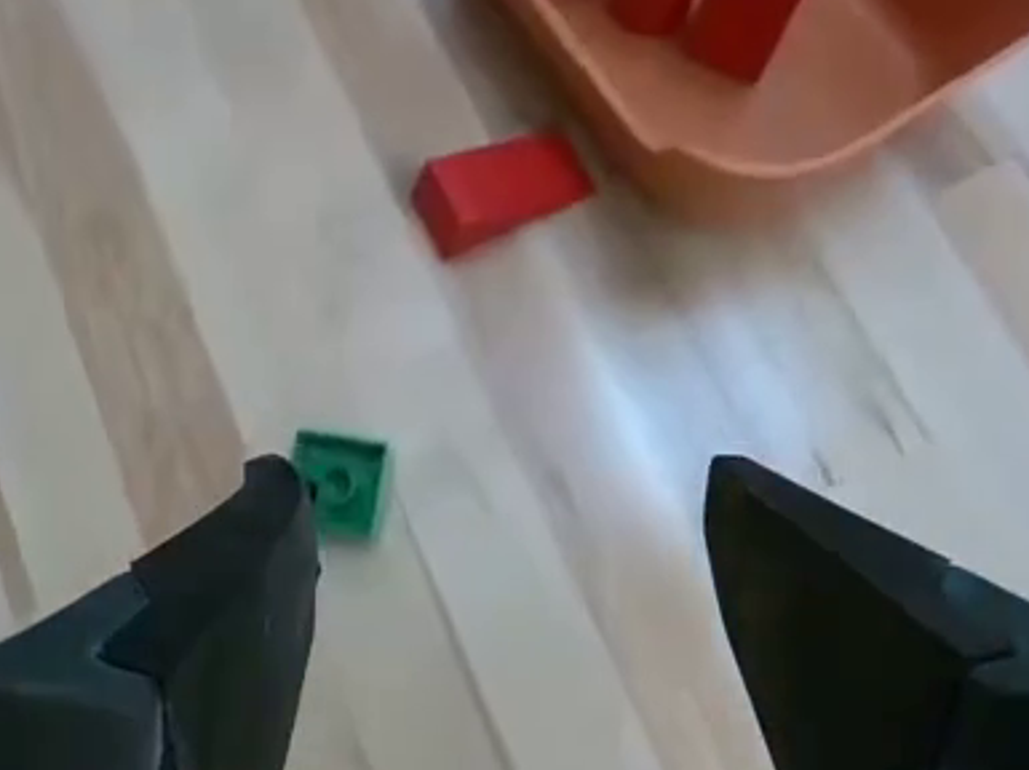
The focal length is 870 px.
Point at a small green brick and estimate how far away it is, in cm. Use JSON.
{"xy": [338, 482], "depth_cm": 29.8}
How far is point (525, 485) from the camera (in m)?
0.305
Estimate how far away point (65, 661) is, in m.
0.060
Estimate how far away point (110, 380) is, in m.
0.327
